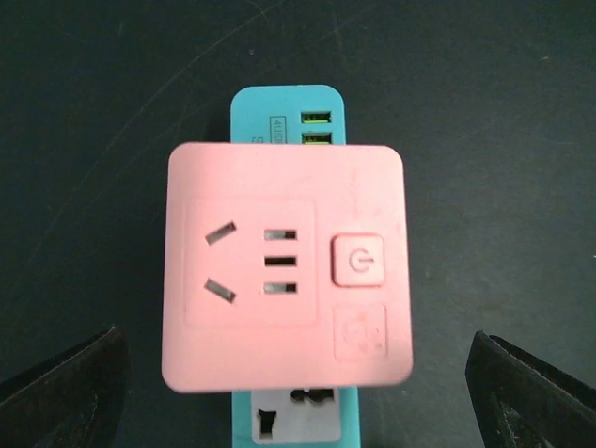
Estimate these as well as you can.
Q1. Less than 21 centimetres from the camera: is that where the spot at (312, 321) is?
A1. Yes.

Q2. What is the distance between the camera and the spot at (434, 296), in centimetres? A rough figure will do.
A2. Around 18 centimetres.

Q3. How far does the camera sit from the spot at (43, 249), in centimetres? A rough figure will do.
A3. Depth: 18 centimetres.

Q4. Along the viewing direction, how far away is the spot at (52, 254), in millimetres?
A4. Estimated at 178 millimetres.

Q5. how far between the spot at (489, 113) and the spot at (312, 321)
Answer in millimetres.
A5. They're about 163 millimetres apart.

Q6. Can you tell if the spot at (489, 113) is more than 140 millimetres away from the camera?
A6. Yes.

